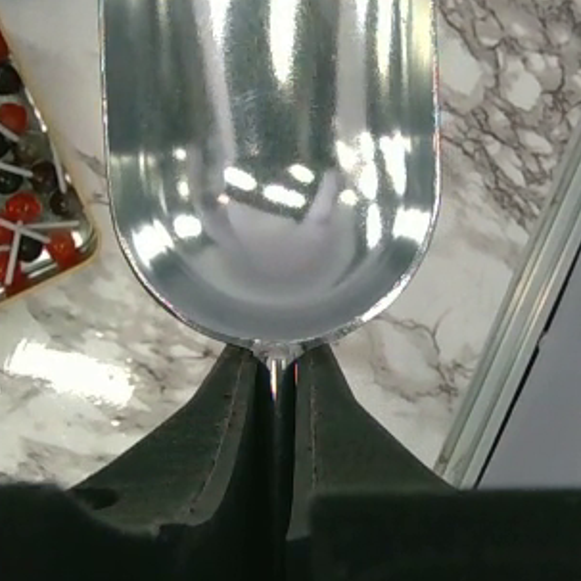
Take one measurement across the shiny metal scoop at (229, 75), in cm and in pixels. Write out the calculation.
True size ≈ 5.5 cm
Edge pixels: (104, 79), (434, 69)
Apparent size = √((434 - 104)² + (79 - 69)²) = 330 px
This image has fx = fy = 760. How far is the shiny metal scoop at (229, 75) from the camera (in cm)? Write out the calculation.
Depth = focal length · true size / apparent size = 760 · 5.5 / 330 = 12.7 cm
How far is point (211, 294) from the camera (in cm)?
12.8
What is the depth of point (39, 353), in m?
0.360
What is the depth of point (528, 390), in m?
0.483
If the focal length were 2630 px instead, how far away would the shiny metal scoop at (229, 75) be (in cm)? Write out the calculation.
Depth = focal length · true size / apparent size = 2630 · 5.5 / 330 = 43.8 cm
